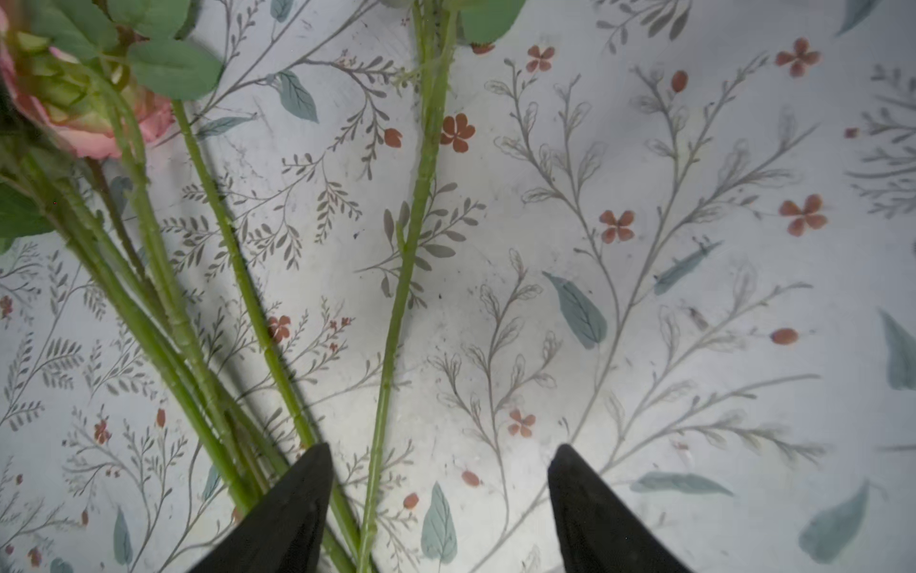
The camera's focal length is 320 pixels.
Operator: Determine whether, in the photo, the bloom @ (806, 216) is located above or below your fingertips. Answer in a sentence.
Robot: The bloom @ (806, 216) appears above the fingertips in the photo.
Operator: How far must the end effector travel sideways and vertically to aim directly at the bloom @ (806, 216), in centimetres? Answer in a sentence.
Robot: It needs 13.5 cm to the right and 5.4 cm up.
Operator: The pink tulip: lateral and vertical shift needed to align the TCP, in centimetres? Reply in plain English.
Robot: 18.1 cm to the left and 7.9 cm up to line up with the pink tulip.
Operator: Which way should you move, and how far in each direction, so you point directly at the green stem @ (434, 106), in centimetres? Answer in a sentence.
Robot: Adjust 0.1 cm to the left and 8.8 cm up.
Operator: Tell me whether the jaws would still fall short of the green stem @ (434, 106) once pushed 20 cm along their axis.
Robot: no
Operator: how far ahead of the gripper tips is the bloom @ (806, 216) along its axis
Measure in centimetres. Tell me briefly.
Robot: 5.1 cm from the fingertips.
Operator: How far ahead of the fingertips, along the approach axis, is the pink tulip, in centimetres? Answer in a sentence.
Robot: I'd say 11.9 cm.
